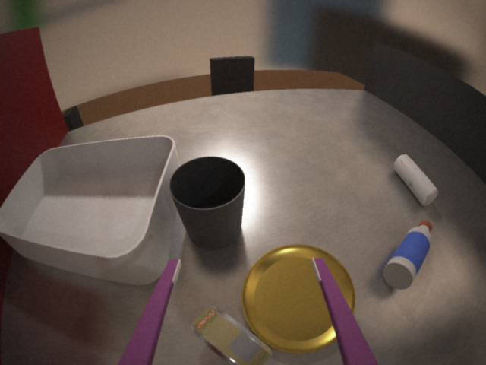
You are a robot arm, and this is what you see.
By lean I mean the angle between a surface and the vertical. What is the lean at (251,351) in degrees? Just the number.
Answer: 58
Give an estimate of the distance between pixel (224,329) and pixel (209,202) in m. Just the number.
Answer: 0.227
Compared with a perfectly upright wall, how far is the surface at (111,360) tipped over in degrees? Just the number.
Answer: 90
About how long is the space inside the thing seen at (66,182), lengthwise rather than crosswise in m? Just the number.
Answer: 0.378
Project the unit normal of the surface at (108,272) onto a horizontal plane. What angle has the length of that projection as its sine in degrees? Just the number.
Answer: 90
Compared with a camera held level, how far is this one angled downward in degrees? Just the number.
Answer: 44
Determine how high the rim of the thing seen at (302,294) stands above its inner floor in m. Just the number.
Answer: 0.010
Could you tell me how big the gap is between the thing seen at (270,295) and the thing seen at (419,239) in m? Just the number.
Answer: 0.060
